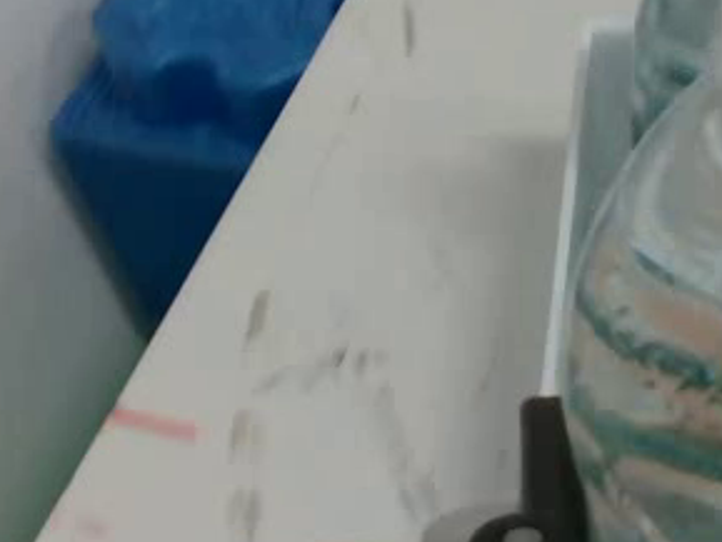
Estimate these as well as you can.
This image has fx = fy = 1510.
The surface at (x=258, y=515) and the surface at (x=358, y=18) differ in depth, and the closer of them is the surface at (x=258, y=515).
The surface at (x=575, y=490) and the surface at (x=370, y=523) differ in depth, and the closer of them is the surface at (x=575, y=490).
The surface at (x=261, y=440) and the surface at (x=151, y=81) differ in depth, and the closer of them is the surface at (x=261, y=440).
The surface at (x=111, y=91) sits 71.1 cm from the camera.
